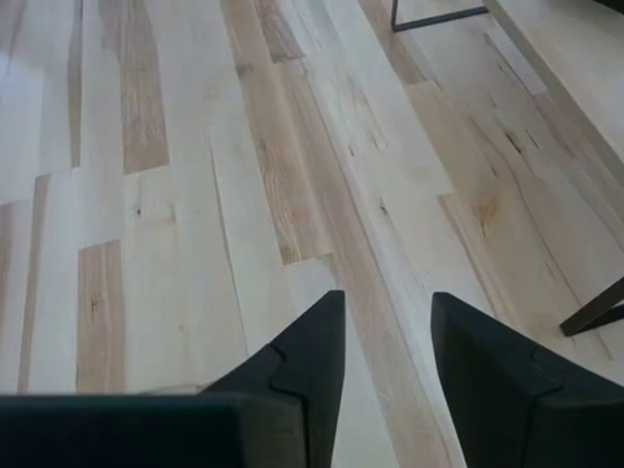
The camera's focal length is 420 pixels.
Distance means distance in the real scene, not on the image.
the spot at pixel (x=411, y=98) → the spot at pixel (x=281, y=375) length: 17.6 inches
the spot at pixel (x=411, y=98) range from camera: 18.1 inches
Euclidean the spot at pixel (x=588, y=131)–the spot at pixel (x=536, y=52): 2.8 inches
